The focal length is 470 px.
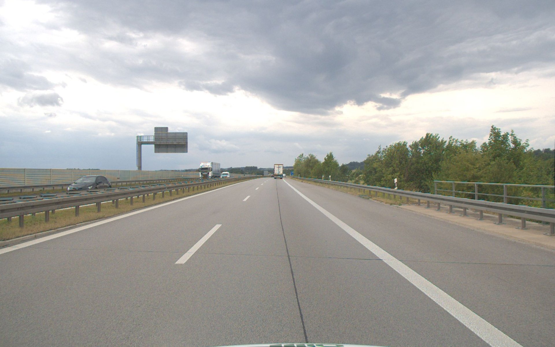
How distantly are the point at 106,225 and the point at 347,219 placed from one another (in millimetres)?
7562

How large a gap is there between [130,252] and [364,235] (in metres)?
5.73

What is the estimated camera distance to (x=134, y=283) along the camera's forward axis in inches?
247

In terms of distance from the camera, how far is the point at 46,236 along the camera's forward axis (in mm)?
10664

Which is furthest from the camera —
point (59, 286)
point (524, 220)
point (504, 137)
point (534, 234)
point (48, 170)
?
point (48, 170)

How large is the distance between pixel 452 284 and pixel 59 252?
683 cm

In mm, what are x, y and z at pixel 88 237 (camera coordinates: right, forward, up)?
(-4392, 10611, -1456)

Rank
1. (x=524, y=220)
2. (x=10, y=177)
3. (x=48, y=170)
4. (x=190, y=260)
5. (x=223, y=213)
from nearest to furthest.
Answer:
(x=190, y=260) < (x=524, y=220) < (x=223, y=213) < (x=10, y=177) < (x=48, y=170)

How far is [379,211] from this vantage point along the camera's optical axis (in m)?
19.1

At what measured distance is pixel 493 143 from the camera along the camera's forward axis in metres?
29.7

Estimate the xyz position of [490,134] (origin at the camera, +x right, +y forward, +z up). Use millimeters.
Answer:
(13416, 30104, 2222)

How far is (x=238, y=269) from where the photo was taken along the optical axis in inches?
287

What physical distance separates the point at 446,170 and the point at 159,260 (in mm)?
24043

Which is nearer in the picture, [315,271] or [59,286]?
[59,286]

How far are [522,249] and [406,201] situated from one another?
14.4m

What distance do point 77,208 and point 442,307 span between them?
1283 centimetres

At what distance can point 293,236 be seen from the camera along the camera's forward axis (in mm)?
11297

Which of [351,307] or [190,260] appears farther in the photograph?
[190,260]

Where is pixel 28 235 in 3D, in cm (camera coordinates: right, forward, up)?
(-569, 1048, -139)

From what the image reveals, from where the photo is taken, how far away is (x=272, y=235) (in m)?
11.4

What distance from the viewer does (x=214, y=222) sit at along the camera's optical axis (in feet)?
46.8

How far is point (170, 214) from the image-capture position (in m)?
16.4

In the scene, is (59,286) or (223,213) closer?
(59,286)
